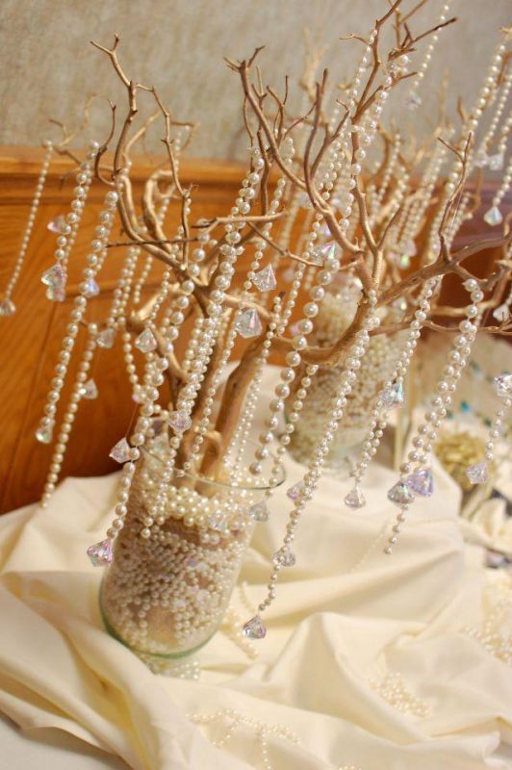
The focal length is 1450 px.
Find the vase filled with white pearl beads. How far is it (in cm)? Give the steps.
Pixel: (177, 560)
Edges: (140, 656), (217, 474)
Apparent size = sqrt((217 - 140)^2 + (656 - 474)^2) = 198 px
True size: about 19.2 cm
Distance from the camera = focal length * true size / apparent size = 1450 * 19.2 / 198 = 140.6 cm
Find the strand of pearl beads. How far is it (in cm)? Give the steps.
Pixel: (207, 339)
Edges: (146, 538), (259, 151)
Apparent size = sqrt((259 - 146)^2 + (538 - 151)^2) = 403 px
True size: about 35.1 cm
Distance from the camera = focal length * true size / apparent size = 1450 * 35.1 / 403 = 126.3 cm
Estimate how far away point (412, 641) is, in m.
1.667
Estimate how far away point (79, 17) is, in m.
1.568
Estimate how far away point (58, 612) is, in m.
1.437
